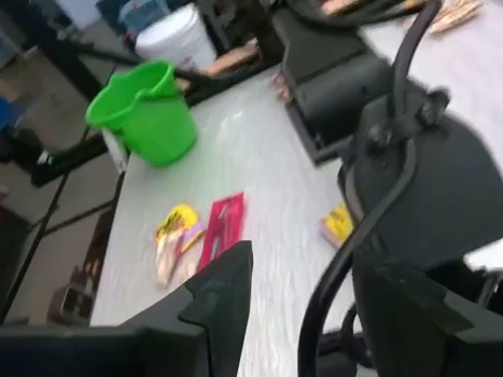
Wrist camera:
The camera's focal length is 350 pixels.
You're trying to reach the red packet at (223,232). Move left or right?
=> left
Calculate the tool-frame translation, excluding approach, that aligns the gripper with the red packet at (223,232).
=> left: 7.4 centimeters; down: 14.6 centimeters
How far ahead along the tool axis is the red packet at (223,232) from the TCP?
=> 31.4 centimeters
